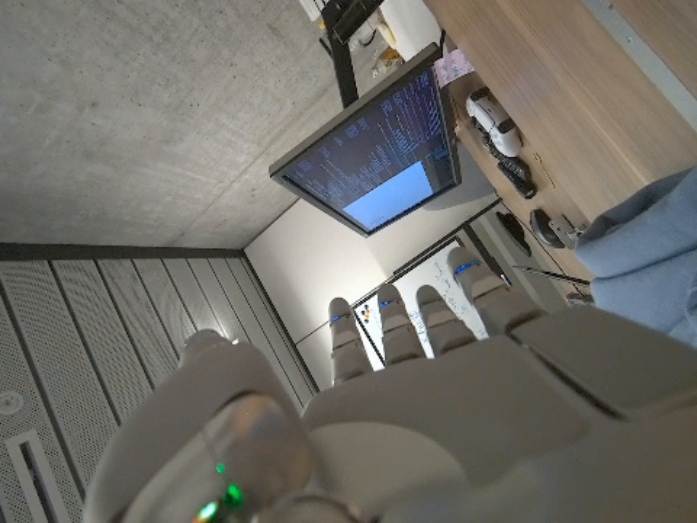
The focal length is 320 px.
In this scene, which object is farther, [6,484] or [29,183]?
[29,183]

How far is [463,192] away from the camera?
5.384 ft

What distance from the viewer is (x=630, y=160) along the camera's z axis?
13.22 inches

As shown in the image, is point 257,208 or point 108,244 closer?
point 108,244

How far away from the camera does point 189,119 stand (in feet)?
4.25

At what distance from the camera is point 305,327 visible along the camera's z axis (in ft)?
8.38

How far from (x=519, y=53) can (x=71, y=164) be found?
1.41 meters

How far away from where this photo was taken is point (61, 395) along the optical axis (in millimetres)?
1060

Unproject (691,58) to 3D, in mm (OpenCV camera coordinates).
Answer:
(212, -115, 227)

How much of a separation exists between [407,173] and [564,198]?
366 mm

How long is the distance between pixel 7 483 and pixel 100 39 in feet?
3.95

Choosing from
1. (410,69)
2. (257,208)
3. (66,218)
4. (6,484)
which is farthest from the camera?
(257,208)

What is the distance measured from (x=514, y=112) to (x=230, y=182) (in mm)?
1646

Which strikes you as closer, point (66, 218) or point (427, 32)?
point (427, 32)

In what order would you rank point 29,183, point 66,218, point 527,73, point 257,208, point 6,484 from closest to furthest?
1. point 527,73
2. point 6,484
3. point 29,183
4. point 66,218
5. point 257,208

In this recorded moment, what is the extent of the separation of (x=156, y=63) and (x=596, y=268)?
1267mm

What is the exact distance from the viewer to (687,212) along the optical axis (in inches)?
7.65

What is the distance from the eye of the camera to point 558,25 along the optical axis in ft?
1.03

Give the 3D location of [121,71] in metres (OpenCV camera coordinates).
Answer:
(-0.715, -0.545, 0.975)

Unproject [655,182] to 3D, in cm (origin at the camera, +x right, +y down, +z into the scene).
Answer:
(23.3, -5.5, 27.1)

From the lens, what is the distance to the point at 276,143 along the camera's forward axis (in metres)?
1.80

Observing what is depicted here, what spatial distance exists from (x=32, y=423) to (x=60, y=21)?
1107 millimetres

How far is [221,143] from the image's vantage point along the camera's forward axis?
4.999 ft
